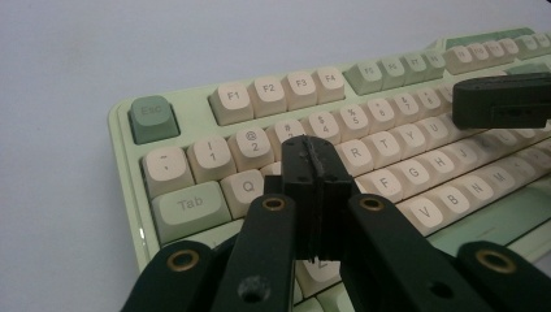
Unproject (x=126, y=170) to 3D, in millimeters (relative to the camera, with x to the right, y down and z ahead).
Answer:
(-62, 6, 116)

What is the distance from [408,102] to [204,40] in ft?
0.51

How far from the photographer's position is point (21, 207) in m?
0.13

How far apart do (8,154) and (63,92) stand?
0.151 feet

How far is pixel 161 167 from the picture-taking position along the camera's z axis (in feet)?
0.36

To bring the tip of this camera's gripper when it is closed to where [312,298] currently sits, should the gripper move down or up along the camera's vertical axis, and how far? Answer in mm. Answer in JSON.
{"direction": "down", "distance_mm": 49}

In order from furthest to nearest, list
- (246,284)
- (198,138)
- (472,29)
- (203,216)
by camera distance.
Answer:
1. (472,29)
2. (198,138)
3. (203,216)
4. (246,284)

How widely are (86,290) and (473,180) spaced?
18.5 cm

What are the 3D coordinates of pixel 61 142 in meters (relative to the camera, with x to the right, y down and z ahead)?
(-0.114, -0.007, 0.149)

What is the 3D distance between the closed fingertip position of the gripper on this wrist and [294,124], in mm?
30

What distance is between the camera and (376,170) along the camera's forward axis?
140 millimetres

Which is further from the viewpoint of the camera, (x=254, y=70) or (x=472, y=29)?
(x=472, y=29)

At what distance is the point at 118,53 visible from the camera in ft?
0.64

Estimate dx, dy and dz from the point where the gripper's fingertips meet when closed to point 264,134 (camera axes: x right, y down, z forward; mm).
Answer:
(-15, -12, 17)

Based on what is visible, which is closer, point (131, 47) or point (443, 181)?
point (443, 181)

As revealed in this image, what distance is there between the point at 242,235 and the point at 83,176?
0.391ft

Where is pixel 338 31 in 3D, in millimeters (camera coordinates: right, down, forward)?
(59, -116, 262)

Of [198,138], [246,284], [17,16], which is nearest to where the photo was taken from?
[246,284]

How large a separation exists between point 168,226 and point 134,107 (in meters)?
0.05

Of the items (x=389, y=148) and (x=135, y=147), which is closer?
(x=135, y=147)

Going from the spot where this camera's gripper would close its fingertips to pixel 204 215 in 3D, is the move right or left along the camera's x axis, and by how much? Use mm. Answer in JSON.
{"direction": "left", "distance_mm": 36}

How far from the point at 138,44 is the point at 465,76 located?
9.30 inches

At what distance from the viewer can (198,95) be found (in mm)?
143

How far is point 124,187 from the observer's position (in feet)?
0.37

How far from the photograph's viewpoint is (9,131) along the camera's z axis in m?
0.15

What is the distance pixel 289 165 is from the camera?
0.09 m

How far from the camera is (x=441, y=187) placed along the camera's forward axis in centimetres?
13.9
